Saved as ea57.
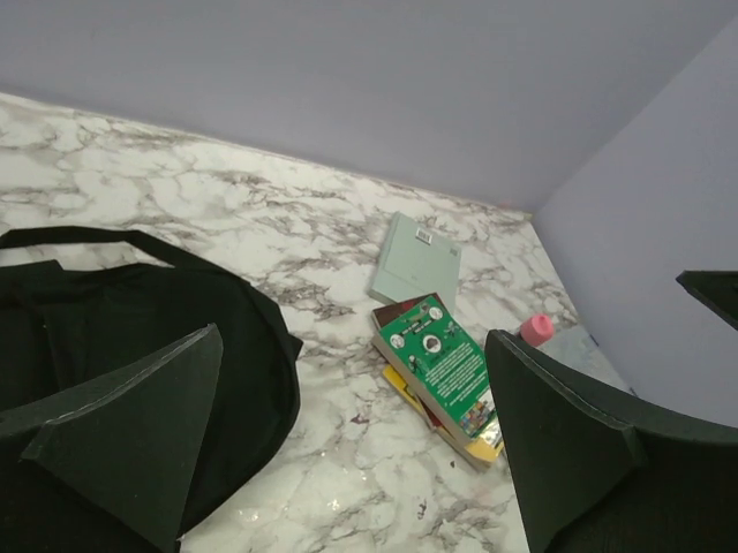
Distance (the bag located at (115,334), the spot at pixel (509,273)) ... 73.9cm
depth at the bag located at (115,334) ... 49.1cm
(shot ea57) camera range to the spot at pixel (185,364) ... 12.0cm
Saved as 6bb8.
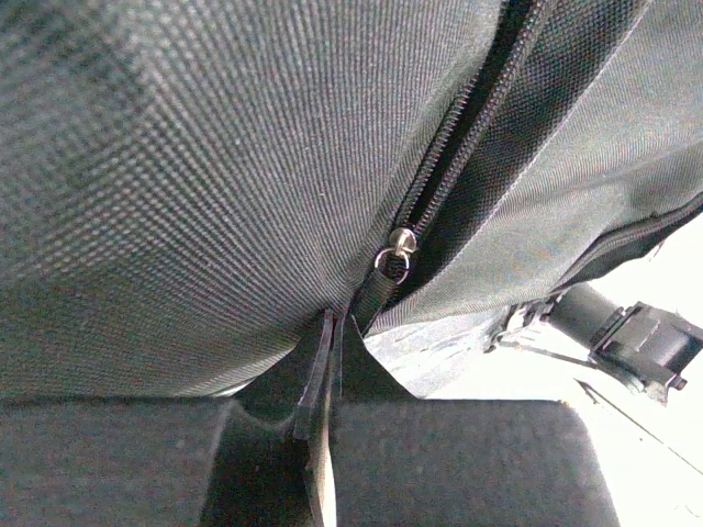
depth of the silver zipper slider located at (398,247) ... 14.0cm
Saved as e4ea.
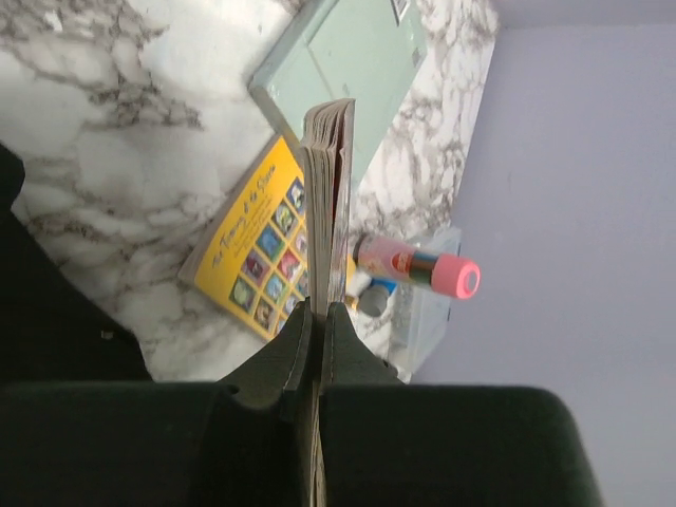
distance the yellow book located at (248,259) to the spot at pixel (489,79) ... 63.0cm
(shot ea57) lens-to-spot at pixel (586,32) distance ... 76.8cm
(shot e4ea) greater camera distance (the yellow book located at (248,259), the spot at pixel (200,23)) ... the yellow book located at (248,259)
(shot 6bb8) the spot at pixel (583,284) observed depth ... 48.2cm
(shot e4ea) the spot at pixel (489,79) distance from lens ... 73.8cm
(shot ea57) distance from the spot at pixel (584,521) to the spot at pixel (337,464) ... 50.5cm
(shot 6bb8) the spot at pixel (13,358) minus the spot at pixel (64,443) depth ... 5.4cm
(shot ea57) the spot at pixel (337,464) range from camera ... 54.7cm
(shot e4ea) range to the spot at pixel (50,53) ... 18.4cm
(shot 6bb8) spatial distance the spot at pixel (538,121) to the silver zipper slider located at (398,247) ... 5.7cm
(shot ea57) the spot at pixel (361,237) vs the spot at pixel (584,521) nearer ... the spot at pixel (584,521)
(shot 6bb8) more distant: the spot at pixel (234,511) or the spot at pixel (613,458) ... the spot at pixel (613,458)
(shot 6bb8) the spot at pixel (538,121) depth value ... 13.0cm
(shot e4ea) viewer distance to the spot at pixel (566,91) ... 67.7cm
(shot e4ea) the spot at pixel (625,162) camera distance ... 63.4cm
